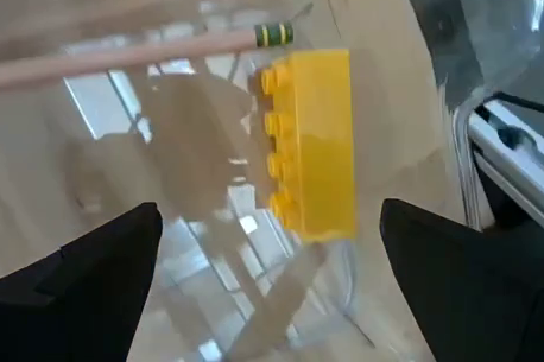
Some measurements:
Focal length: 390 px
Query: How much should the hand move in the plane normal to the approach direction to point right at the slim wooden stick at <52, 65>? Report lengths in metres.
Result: Left by 0.081 metres; up by 0.036 metres.
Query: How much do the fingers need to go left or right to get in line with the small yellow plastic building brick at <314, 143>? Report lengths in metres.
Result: Right by 0.017 metres.
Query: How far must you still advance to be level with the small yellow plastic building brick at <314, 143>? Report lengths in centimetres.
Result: 3.3 centimetres.
